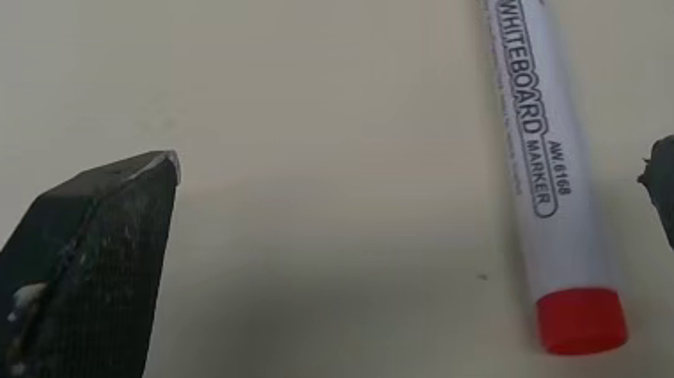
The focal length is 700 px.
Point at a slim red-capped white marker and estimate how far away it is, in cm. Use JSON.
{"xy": [580, 318], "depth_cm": 11.4}
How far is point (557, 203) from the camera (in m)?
0.127
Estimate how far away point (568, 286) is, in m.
0.118
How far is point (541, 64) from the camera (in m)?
0.144
